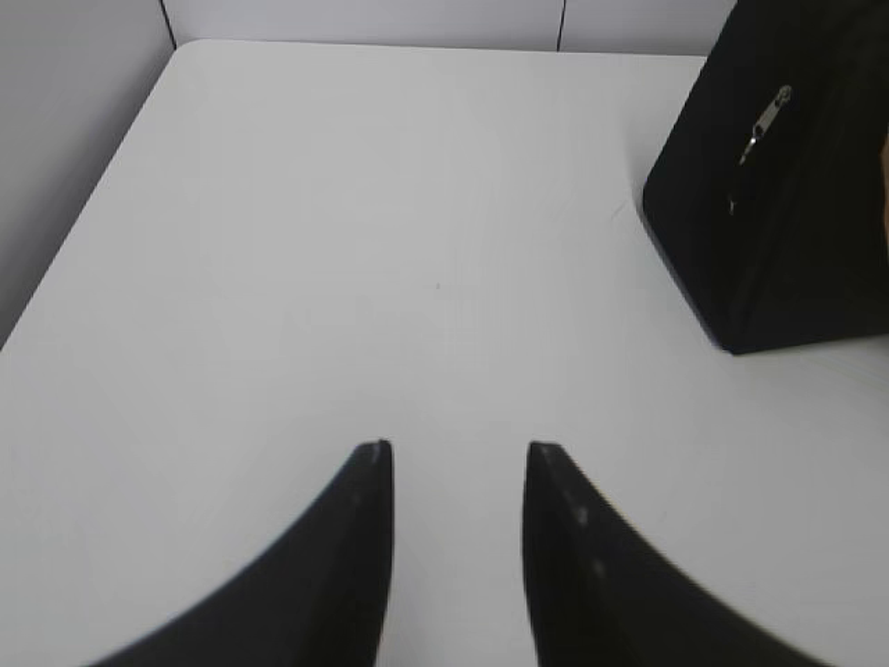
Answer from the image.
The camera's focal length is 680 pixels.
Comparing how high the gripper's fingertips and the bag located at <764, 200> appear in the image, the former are lower.
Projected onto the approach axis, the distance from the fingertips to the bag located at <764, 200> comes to 27.6 centimetres.
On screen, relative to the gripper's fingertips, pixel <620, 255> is higher.
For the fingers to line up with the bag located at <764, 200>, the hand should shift 17.2 centimetres to the right.
